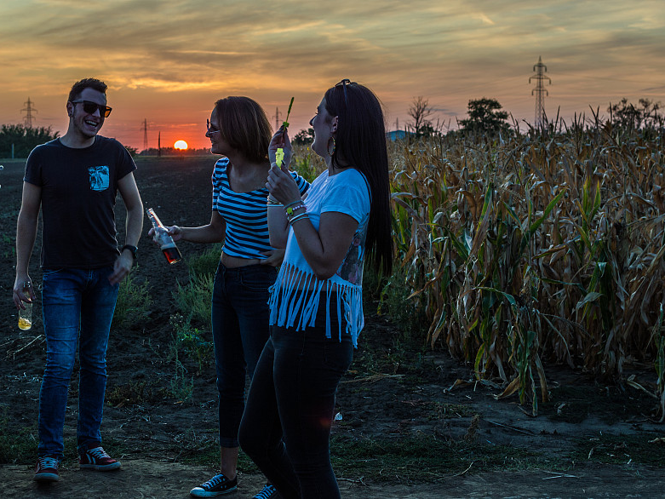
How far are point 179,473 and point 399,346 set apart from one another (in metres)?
3.27

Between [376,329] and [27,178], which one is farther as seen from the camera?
[376,329]

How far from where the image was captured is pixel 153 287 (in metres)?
10.1

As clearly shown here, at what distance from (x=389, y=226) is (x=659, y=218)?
3530mm

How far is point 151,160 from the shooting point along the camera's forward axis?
134 ft

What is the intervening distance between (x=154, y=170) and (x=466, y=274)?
86.1ft

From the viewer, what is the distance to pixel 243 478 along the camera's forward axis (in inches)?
167

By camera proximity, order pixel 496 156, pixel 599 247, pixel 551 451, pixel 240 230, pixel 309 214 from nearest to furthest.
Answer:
pixel 309 214
pixel 240 230
pixel 551 451
pixel 599 247
pixel 496 156

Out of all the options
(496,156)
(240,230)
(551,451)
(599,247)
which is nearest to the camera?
(240,230)

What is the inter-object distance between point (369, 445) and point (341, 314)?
246 cm

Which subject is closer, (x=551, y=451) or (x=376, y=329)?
(x=551, y=451)

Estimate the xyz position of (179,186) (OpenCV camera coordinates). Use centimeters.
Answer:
(-459, -187, 2272)

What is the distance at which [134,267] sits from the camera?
35.8 ft

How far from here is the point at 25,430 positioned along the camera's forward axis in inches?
202

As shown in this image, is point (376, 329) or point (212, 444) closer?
point (212, 444)

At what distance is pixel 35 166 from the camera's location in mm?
4131

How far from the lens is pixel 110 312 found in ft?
14.1

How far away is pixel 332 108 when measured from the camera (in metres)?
2.65

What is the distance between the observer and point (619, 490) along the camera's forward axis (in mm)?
4115

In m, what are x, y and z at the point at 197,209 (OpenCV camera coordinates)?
(-3.03, -0.89, 17.12)

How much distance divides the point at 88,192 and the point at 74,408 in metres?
2.24

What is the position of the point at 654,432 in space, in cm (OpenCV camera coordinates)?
(221, 126, 521)

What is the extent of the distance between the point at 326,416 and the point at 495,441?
269 cm
